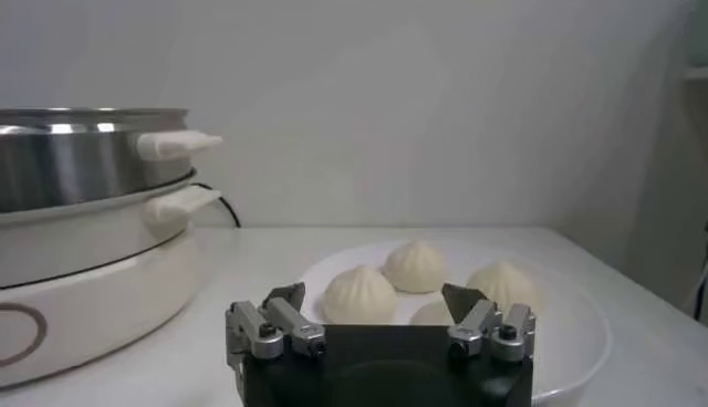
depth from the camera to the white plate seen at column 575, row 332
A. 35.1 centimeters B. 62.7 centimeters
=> A.
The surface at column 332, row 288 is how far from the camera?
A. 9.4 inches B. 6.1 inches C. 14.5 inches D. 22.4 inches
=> C.
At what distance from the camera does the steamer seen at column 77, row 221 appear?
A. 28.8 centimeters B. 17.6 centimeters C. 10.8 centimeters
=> A.
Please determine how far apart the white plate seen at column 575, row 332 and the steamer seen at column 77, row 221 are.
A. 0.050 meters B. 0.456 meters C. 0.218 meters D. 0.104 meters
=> B.
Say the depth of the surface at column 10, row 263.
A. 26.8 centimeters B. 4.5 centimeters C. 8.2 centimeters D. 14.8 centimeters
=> A.
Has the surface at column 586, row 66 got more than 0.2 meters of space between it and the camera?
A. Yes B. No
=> A.
